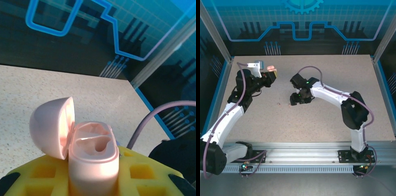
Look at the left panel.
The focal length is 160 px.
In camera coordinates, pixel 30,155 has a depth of 0.35m.
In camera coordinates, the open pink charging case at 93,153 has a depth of 0.07m.
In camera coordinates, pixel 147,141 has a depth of 0.64m.
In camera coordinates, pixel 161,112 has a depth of 0.85m.
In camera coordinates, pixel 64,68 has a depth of 0.62m.
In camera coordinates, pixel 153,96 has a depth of 0.89m.
